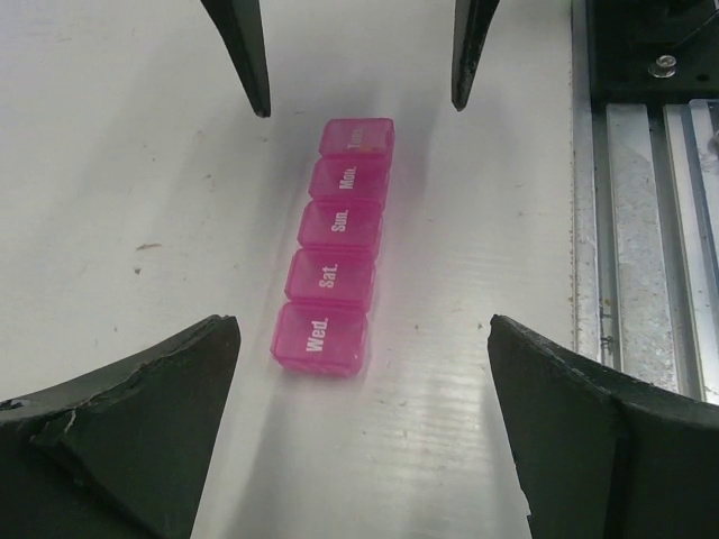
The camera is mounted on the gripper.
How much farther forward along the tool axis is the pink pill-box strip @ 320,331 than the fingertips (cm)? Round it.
~2 cm
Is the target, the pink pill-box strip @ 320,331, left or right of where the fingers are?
Left
